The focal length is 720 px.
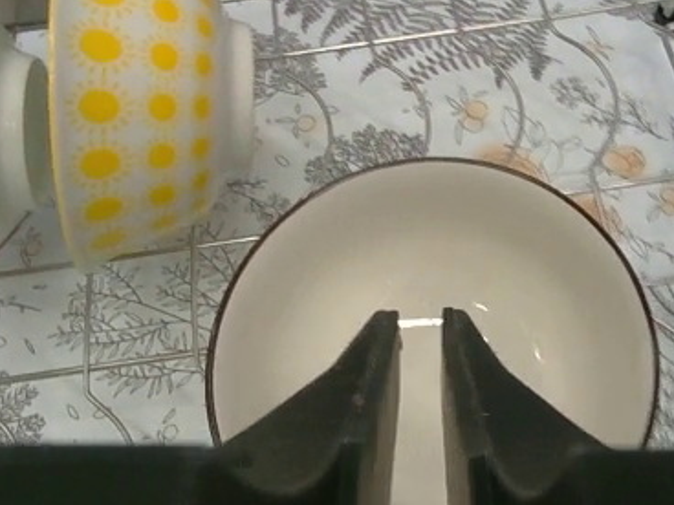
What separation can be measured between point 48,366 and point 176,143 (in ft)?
0.480

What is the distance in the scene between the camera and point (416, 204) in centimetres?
20.1

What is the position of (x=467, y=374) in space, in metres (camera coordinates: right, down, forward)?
(0.019, 0.018, 0.104)

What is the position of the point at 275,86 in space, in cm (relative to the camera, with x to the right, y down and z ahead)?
(-2.9, -8.1, 35.7)

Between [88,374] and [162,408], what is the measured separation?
36 mm

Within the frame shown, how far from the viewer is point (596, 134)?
321 millimetres

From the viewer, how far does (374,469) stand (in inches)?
3.76

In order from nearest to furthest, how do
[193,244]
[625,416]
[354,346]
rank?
[354,346]
[625,416]
[193,244]

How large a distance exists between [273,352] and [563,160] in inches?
7.31

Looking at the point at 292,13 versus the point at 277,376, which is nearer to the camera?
the point at 277,376

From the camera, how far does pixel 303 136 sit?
0.343 m

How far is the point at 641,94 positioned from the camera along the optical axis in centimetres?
32.6

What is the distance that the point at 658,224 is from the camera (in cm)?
29.9

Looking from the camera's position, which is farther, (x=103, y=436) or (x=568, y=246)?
(x=103, y=436)

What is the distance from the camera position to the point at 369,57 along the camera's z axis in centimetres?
35.6

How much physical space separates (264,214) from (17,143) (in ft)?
0.373

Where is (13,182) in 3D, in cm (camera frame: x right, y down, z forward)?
(-10.4, -2.3, 24.7)

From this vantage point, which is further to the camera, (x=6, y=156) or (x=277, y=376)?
(x=6, y=156)

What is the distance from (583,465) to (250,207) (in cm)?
30.3

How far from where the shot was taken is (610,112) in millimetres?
324

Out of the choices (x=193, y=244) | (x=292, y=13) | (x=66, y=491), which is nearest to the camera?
(x=66, y=491)

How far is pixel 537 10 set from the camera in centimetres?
35.4

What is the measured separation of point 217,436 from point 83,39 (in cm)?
10.9
